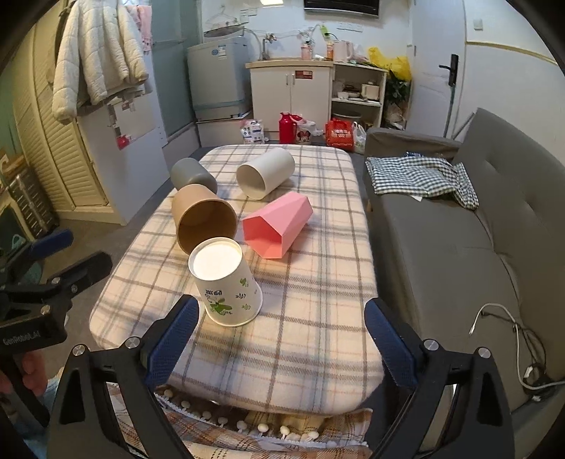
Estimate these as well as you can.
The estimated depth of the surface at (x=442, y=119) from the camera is 105 centimeters.
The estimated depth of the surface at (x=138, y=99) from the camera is 100 centimeters.
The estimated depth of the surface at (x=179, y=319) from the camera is 8 centimeters.
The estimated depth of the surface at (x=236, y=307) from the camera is 21 centimeters.
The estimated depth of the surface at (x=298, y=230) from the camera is 29 centimeters.
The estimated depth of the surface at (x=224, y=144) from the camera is 194 centimeters.
